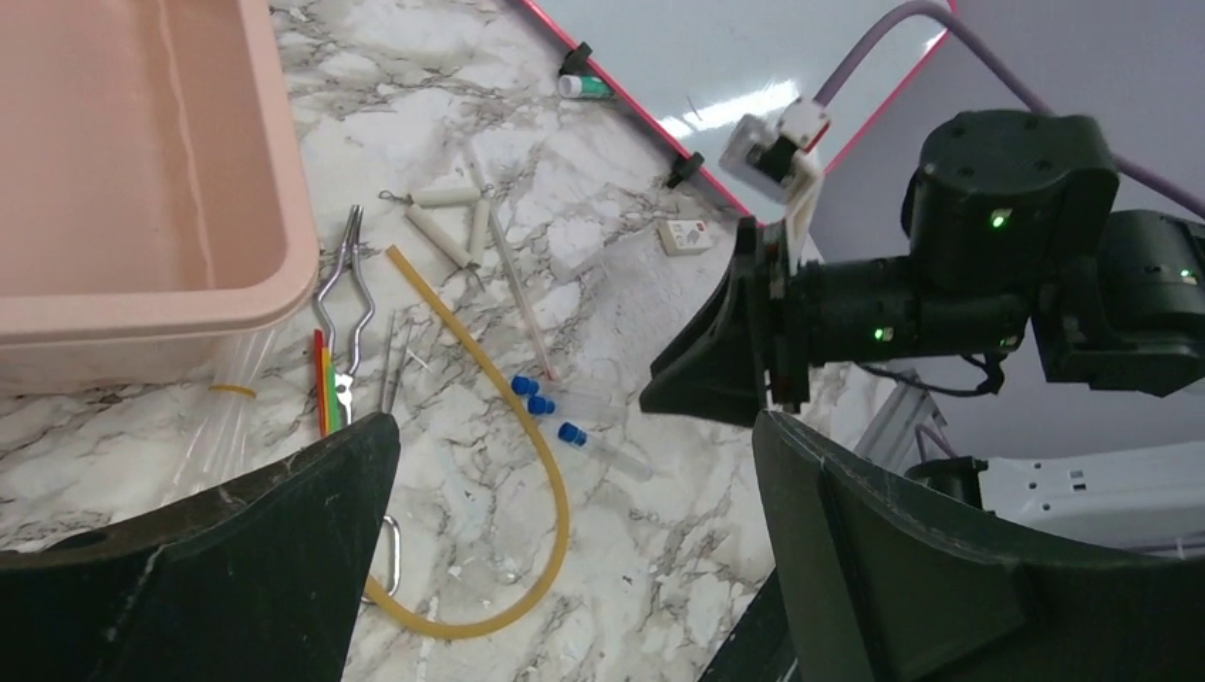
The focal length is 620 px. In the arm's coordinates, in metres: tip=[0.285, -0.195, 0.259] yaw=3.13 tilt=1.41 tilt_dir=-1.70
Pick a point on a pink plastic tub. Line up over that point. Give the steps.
Pink plastic tub: at (161, 245)
Going straight down, the gripper lands at: (318, 562)
Gap right in the image ≈ -0.115 m
Gap up in the image ≈ 0.151 m
Image right, in the arm's axes = (cos(yaw), sin(yaw)) = (cos(3.13), sin(3.13)) = (-1.000, 0.012)
Image up, in the arm's axes = (-sin(yaw), cos(yaw)) = (-0.012, -1.000)
Move = gap right × image right + gap up × image up = -0.115 × (-1.000, 0.012) + 0.151 × (-0.012, -1.000) = (0.113, -0.152) m
New position = tip + move = (0.285, -0.195) + (0.113, -0.152) = (0.398, -0.347) m
Distance to move = √(0.113² + (-0.152)²) = 0.189 m
Lined up before the move (within 0.02 m)? 0.189 ≥ 0.02, so no
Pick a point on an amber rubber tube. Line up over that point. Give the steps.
Amber rubber tube: at (412, 621)
Going straight down, the gripper lands at: (318, 562)
Gap right in the image ≈ 0.053 m
Gap up in the image ≈ -0.026 m
Image right, in the arm's axes = (cos(yaw), sin(yaw)) = (cos(3.13), sin(3.13)) = (-1.000, 0.012)
Image up, in the arm's axes = (-sin(yaw), cos(yaw)) = (-0.012, -1.000)
Move = gap right × image right + gap up × image up = 0.053 × (-1.000, 0.012) + (-0.026) × (-0.012, -1.000) = (-0.053, 0.027) m
New position = tip + move = (0.285, -0.195) + (-0.053, 0.027) = (0.232, -0.168) m
Distance to move = √((-0.053)² + 0.027²) = 0.059 m
Lined up before the move (within 0.02 m)? 0.059 ≥ 0.02, so no
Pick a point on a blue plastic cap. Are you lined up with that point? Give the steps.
Blue plastic cap: at (542, 405)
Going straight down, the gripper lands at: (318, 562)
Gap right in the image ≈ 0.124 m
Gap up in the image ≈ 0.116 m
Image right, in the arm's axes = (cos(yaw), sin(yaw)) = (cos(3.13), sin(3.13)) = (-1.000, 0.012)
Image up, in the arm's axes = (-sin(yaw), cos(yaw)) = (-0.012, -1.000)
Move = gap right × image right + gap up × image up = 0.124 × (-1.000, 0.012) + 0.116 × (-0.012, -1.000) = (-0.125, -0.115) m
New position = tip + move = (0.285, -0.195) + (-0.125, -0.115) = (0.160, -0.310) m
Distance to move = √((-0.125)² + (-0.115)²) = 0.170 m
Lined up (within 0.02 m)? 0.170 ≥ 0.02, so no
